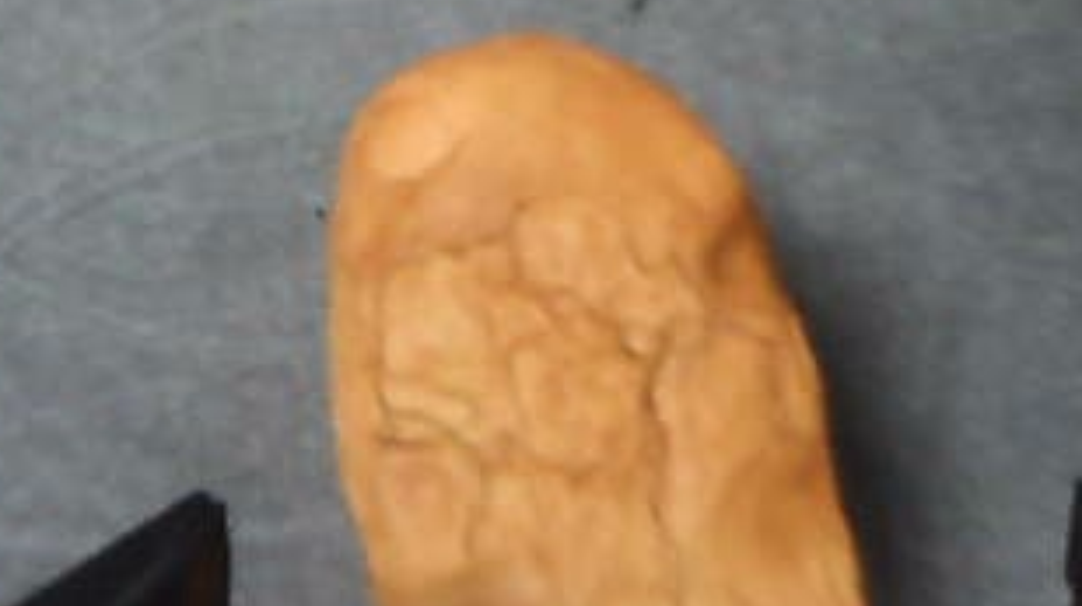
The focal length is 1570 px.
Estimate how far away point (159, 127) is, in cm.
21.1
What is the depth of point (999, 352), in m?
0.206
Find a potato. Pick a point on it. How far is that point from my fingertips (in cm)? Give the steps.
Where the fingertips would meet: pixel (660, 542), depth ≈ 12.3 cm
Potato: pixel (593, 464), depth ≈ 15.1 cm
Forward = object depth − fingertip depth = 15.1 − 12.3 = 2.8 cm
Right of the fingertips ≈ -0.6 cm
Down from the fingertips ≈ -0.1 cm
Total distance = √(forward² + right² + down²) = √(2.8² + (-0.6)² + (-0.1)²) = 2.9 cm
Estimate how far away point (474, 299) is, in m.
0.157
